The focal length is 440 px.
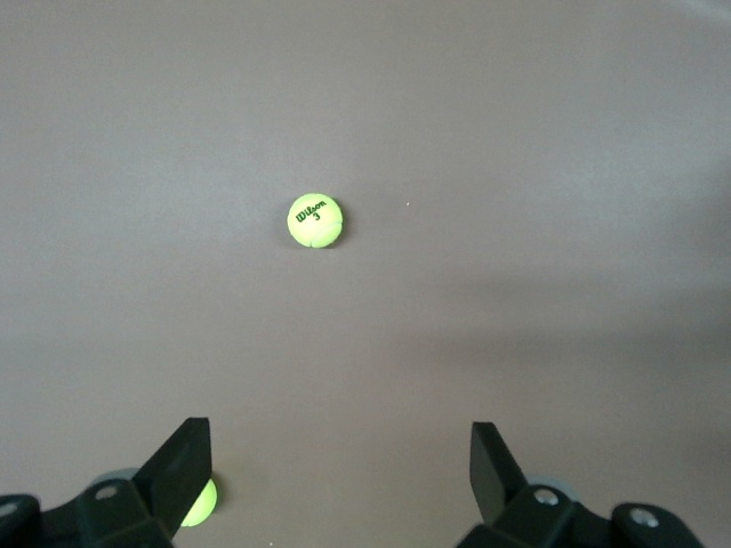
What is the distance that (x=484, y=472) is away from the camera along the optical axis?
0.133 meters

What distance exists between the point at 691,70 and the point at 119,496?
739mm

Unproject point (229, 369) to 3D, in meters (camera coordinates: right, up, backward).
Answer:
(-0.196, -0.127, -0.619)

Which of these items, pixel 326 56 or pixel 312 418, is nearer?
pixel 326 56

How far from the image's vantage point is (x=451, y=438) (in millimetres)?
624

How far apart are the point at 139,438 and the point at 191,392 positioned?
105 mm

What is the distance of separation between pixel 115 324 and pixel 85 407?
0.429 feet

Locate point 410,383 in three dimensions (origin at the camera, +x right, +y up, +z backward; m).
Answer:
(0.058, -0.145, -0.617)

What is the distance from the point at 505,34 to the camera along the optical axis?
566 mm

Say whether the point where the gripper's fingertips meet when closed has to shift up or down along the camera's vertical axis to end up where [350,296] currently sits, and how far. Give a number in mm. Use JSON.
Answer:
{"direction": "up", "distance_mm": 39}

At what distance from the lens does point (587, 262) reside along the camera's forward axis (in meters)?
0.597

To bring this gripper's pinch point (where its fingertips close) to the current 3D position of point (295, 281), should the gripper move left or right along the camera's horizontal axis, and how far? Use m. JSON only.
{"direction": "left", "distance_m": 0.090}

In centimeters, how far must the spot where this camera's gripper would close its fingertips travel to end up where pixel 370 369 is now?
45.6

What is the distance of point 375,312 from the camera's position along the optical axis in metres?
0.608

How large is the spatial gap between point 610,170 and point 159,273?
0.624m

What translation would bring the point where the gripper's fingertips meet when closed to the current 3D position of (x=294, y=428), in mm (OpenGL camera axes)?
(-96, -150, -462)

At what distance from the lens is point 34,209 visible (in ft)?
1.964

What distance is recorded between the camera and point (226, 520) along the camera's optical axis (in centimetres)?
64.3

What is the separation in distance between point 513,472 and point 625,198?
0.583 metres

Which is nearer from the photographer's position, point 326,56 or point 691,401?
point 326,56

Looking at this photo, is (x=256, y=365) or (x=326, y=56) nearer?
(x=326, y=56)

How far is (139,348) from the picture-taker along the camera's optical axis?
0.617 meters

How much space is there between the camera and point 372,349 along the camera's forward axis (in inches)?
24.13

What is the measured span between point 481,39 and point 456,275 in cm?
30.8

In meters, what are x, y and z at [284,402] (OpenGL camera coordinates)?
(-0.118, -0.174, -0.622)
